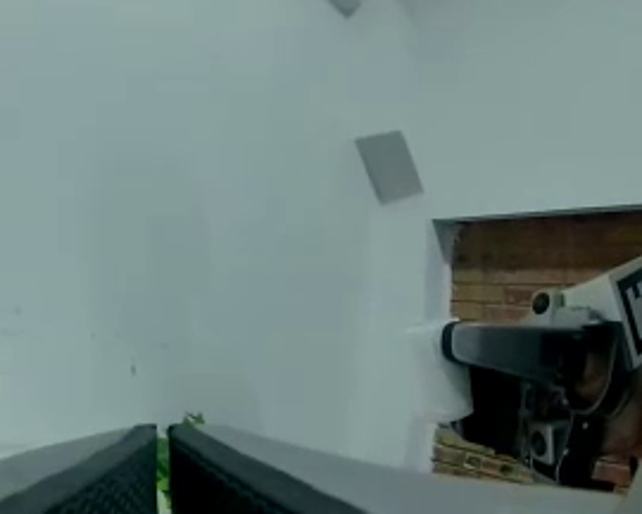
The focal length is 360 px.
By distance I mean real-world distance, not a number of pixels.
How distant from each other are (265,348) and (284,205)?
0.325m

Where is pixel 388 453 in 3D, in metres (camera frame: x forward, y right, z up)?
(1.126, 0.245, -0.600)

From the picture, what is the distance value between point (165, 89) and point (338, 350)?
2.615 ft

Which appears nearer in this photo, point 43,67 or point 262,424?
point 43,67

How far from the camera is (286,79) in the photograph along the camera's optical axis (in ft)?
2.878

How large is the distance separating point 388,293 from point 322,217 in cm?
38.3

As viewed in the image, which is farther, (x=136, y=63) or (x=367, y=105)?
(x=367, y=105)

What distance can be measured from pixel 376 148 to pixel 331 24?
432 millimetres

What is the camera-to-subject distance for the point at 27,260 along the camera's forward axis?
37.2cm

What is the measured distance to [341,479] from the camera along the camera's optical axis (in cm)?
7.8

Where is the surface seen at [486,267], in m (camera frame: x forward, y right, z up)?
(1.285, 0.556, -0.035)

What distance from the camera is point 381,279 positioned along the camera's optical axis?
1227mm

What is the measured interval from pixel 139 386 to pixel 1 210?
1.188ft

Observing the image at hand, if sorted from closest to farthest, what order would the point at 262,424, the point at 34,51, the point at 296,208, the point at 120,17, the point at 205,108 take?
the point at 34,51
the point at 120,17
the point at 205,108
the point at 262,424
the point at 296,208

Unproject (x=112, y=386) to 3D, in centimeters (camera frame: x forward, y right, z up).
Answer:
(48.1, -31.0, -21.4)

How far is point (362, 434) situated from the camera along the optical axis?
45.76 inches

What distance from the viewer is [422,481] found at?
0.247ft

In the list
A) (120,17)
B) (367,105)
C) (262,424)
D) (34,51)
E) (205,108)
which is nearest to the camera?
(34,51)

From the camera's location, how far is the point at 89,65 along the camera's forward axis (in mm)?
447

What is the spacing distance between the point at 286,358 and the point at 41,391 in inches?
21.69

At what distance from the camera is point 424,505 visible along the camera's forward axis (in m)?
0.065

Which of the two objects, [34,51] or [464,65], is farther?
[464,65]

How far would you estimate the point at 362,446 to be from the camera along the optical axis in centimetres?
115.4
